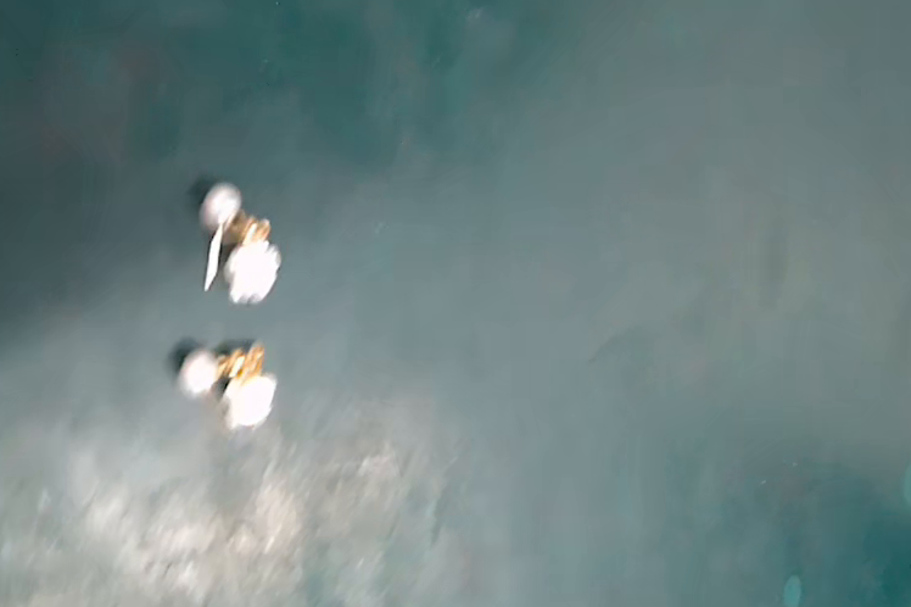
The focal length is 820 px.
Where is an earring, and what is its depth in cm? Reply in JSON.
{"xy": [251, 266], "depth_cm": 18.3}
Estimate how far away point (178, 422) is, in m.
0.177
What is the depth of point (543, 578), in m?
0.230
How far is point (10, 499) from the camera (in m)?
0.160
